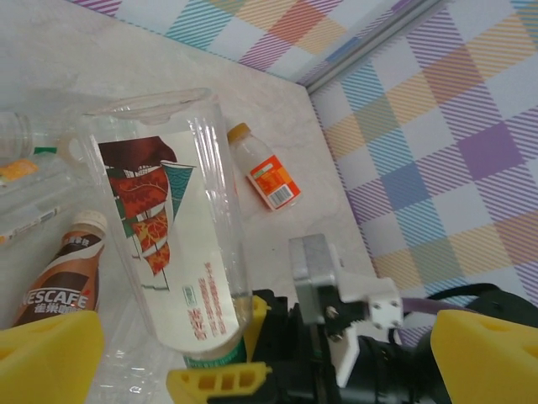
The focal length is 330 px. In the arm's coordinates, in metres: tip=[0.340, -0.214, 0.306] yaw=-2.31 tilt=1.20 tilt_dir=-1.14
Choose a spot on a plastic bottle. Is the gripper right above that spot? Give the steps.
Plastic bottle: at (256, 162)
Going straight down, the gripper lands at: (20, 388)
Error right in the picture ≈ 0.208 m
Error up in the picture ≈ 0.324 m
Picture right, in the arm's axes = (cos(yaw), sin(yaw)) = (cos(-2.31), sin(-2.31)) = (-0.674, -0.739)
Picture up, in the arm's axes = (-sin(yaw), cos(yaw)) = (0.739, -0.674)
Move = error right × picture right + error up × picture up = 0.208 × (-0.674, -0.739) + 0.324 × (0.739, -0.674) = (0.099, -0.372) m
Target = tip + move = (0.340, -0.214) + (0.099, -0.372) = (0.439, -0.586) m
Distance to move = √(0.099² + (-0.372)²) = 0.385 m
Lined up (within 0.02 m)? 0.385 ≥ 0.02, so no
